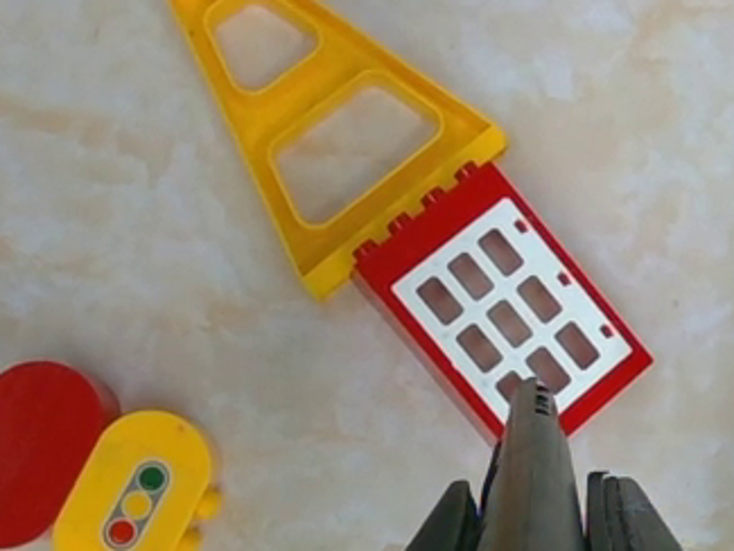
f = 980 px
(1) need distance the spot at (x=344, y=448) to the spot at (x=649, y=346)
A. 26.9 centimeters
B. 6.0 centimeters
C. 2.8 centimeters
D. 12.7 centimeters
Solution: D
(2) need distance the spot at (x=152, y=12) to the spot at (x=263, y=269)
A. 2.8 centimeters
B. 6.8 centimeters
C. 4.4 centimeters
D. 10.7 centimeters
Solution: D
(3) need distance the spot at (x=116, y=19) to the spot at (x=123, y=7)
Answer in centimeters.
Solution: 0.5 centimeters
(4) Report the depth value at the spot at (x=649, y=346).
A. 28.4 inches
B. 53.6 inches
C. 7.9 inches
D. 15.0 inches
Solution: D
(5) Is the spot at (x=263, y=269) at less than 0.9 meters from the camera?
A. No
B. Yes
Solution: B
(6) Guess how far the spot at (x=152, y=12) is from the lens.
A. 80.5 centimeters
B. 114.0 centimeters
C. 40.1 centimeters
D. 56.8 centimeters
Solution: C
